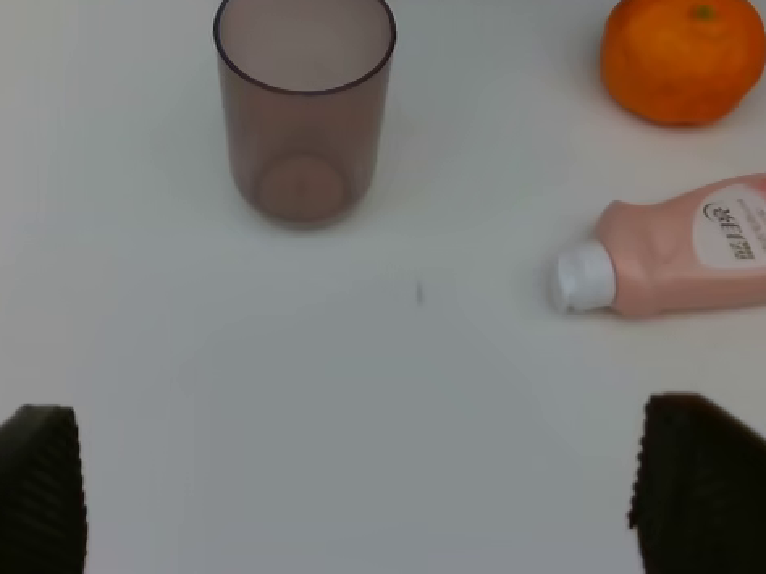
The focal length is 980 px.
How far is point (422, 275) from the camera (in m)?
0.43
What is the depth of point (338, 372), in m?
0.40
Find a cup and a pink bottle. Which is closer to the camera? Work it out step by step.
Cup: at (304, 96), depth ≈ 35.7 cm
Pink bottle: at (697, 267), depth ≈ 39.9 cm
Depths: 35.7 < 39.9
Closer to the camera: cup
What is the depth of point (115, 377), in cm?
40.0
